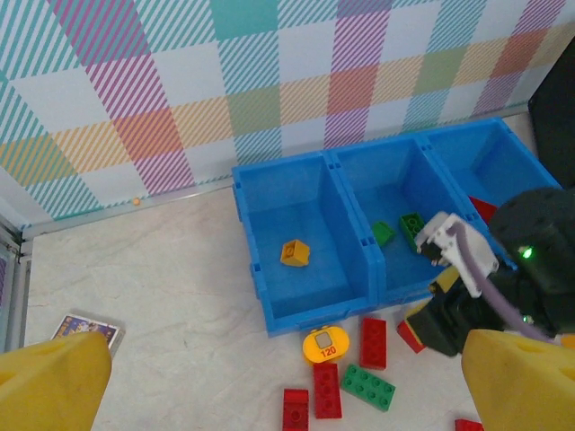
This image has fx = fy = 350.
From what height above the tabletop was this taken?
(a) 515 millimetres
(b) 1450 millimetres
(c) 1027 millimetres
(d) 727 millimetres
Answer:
(a)
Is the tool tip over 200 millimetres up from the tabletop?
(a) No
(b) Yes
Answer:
(b)
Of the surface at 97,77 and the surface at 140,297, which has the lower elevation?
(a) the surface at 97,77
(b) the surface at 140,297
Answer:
(b)
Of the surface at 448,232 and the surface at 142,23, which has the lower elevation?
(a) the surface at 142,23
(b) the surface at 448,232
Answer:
(b)
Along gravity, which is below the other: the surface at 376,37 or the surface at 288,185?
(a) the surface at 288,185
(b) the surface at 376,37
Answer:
(a)
